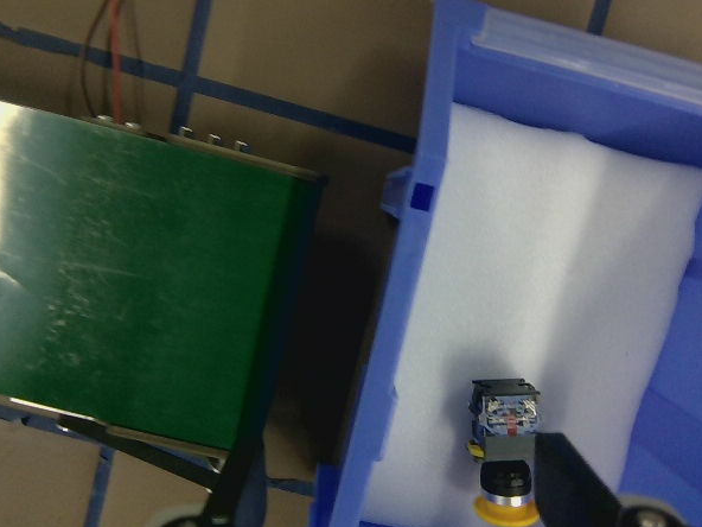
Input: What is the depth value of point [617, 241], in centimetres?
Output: 32.9 centimetres.
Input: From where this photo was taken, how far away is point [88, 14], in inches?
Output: 13.1 inches.
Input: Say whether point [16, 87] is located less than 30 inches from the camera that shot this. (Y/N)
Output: Y.
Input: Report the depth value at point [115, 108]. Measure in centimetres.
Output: 34.2 centimetres.
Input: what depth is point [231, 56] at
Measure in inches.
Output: 13.3 inches.
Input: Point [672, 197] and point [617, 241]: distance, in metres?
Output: 0.041 metres.
